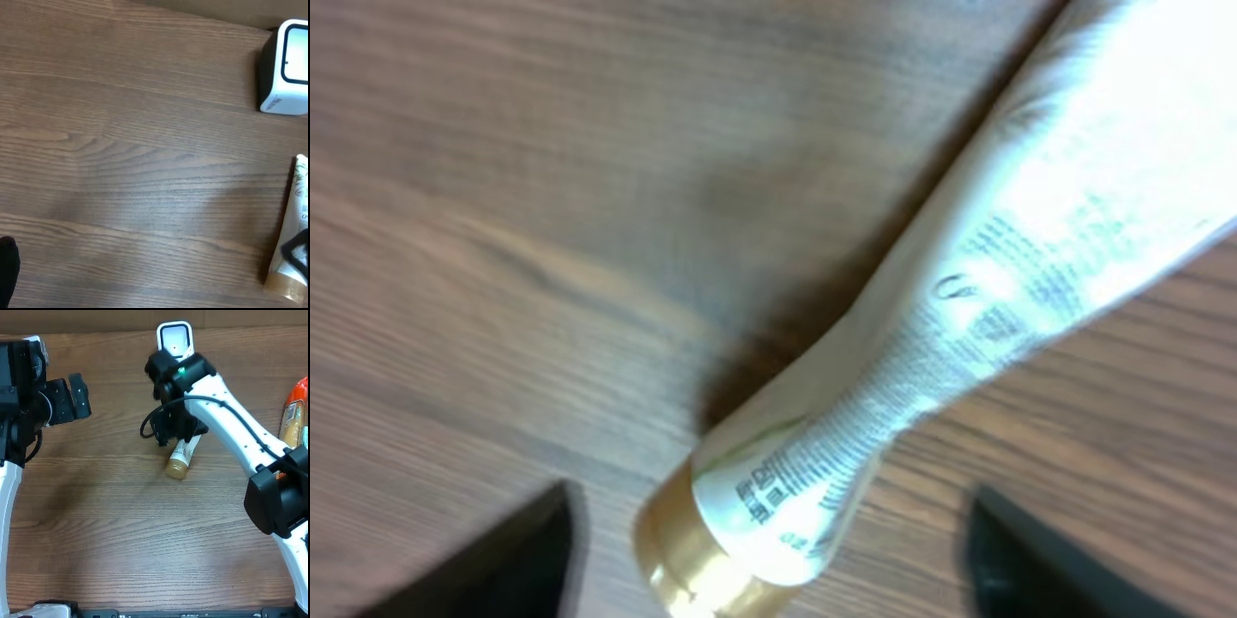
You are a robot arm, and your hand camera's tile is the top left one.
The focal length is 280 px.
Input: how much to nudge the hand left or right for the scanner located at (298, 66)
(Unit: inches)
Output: 8.0 to the right
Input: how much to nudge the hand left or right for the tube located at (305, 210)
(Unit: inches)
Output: 8.6 to the right
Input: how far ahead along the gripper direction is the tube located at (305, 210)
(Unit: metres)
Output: 0.267
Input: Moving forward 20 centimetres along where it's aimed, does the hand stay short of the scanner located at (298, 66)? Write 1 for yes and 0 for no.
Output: 1
